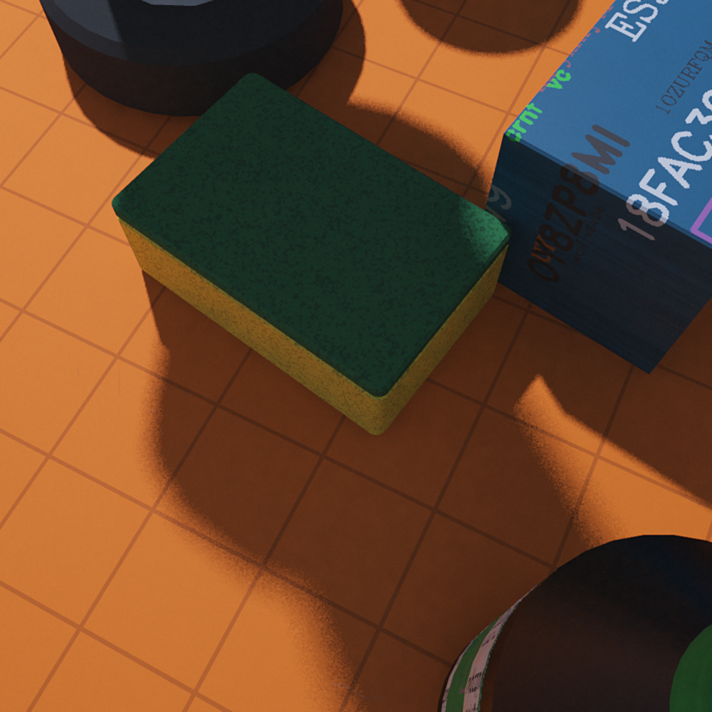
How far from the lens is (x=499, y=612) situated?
0.812 feet

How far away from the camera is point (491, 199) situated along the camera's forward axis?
25.9cm

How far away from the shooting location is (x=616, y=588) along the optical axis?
0.438 ft

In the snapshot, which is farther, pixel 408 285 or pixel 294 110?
pixel 294 110

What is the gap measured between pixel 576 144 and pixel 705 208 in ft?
0.128

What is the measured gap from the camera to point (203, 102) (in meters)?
0.317

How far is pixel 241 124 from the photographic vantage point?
0.276 m

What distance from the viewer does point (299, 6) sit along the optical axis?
1.006 feet

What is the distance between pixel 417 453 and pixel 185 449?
77 mm

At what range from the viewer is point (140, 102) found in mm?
320

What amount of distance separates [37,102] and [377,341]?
191 millimetres

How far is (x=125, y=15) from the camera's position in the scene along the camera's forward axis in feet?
0.998

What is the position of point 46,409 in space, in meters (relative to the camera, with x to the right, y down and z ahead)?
(-0.104, 0.018, 0.276)

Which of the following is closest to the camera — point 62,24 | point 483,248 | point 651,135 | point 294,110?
point 651,135

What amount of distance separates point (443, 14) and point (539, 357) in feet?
0.541

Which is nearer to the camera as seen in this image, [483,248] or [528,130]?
[528,130]

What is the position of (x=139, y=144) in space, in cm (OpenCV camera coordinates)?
(-8.6, -8.4, 32.3)

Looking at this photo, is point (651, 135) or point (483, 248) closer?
point (651, 135)

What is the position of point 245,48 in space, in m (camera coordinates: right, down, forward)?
(-0.041, -0.113, 0.301)

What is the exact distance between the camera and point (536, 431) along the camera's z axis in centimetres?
27.2

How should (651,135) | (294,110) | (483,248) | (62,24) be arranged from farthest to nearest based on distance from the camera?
(62,24), (294,110), (483,248), (651,135)

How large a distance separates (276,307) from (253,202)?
0.039 meters

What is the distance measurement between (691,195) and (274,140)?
0.433 ft
